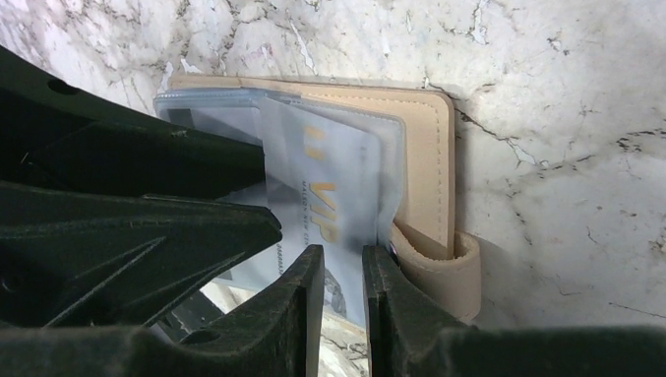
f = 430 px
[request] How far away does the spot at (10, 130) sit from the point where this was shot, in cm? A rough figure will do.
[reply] Around 15 cm
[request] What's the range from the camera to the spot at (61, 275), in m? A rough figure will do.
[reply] Around 0.14 m
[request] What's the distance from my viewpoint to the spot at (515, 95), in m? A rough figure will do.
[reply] Around 0.10 m
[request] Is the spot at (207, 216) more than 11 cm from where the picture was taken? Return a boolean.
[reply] True
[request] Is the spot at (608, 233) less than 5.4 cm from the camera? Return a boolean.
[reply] False
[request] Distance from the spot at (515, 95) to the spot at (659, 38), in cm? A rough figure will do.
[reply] Around 3 cm
